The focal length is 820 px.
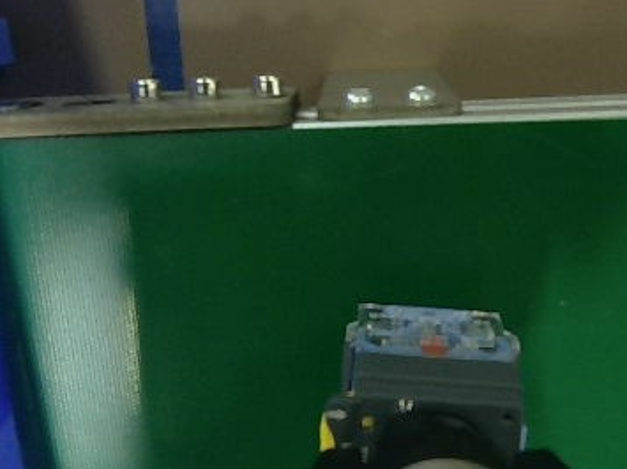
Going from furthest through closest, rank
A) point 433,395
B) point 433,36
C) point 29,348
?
point 433,36 > point 29,348 > point 433,395

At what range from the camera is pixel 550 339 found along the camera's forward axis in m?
0.20

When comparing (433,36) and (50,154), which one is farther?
(433,36)

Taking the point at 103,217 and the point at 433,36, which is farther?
the point at 433,36

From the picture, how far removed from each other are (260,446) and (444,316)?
0.204 feet

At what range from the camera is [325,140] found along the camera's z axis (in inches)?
7.38

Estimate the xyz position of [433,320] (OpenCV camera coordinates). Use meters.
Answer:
(0.027, 0.019, 0.186)

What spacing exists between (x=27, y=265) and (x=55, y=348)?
0.074 feet

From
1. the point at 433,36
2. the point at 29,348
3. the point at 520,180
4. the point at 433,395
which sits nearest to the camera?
the point at 433,395

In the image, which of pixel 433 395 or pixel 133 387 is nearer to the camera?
pixel 433 395

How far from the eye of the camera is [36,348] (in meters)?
0.21

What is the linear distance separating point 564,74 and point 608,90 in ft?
0.05

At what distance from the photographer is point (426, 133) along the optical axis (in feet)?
0.61

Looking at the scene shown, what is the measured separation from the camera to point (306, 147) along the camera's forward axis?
18.8 cm

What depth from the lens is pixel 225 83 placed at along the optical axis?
0.835ft

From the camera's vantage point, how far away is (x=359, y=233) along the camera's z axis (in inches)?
7.66

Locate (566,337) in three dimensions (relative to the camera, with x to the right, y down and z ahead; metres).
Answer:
(0.062, 0.026, 0.200)

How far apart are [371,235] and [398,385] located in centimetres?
4.5

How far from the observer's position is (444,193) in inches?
7.48

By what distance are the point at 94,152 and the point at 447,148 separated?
3.19 inches

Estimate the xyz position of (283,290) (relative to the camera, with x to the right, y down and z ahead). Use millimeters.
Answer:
(-7, 13, 200)

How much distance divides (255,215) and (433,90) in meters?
0.05

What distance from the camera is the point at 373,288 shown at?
0.652 ft
